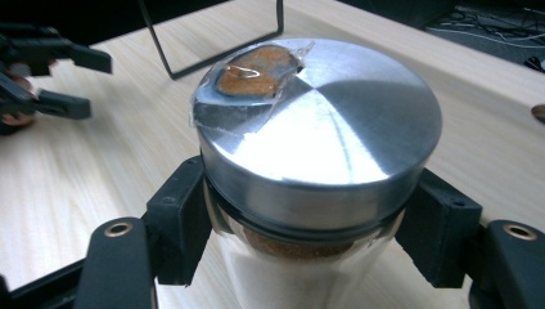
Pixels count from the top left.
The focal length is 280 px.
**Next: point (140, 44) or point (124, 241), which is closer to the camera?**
point (124, 241)

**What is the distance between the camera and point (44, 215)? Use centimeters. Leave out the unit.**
26.4

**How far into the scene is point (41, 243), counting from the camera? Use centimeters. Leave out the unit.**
24.6

